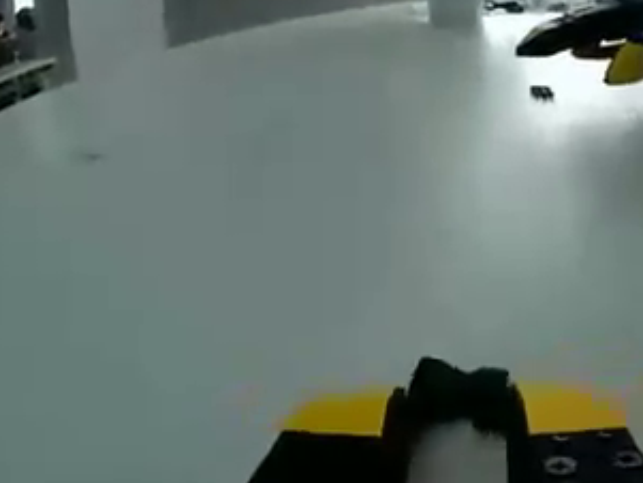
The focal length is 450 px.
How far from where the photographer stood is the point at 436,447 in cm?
11.2

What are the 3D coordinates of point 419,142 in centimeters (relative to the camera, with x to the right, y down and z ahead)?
(6.6, -6.7, 29.7)

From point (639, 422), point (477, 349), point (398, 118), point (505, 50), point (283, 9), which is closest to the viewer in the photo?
point (639, 422)

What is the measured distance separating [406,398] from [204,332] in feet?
0.27

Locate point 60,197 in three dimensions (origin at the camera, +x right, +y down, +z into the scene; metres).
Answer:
(-0.188, -0.023, 0.284)

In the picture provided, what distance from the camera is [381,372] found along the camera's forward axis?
0.457ft

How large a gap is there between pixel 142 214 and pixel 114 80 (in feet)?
1.74

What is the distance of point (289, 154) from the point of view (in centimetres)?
29.9

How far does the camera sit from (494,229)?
7.73 inches

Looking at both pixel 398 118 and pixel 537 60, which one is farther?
pixel 537 60

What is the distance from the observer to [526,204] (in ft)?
0.69

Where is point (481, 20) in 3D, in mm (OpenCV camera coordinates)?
(347, -502, 892)

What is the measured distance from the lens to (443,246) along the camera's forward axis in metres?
0.19

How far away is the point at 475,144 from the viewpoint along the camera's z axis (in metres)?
0.28

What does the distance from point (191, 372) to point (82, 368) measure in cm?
4.8

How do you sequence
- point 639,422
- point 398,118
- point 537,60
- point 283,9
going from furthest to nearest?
point 283,9
point 537,60
point 398,118
point 639,422

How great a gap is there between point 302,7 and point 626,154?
273.9 centimetres

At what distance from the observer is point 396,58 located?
549 mm

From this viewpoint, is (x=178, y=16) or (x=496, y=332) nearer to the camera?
(x=496, y=332)

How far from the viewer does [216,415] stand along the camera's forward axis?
133 millimetres

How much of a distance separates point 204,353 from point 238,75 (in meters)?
0.47

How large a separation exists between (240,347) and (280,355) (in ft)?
0.05
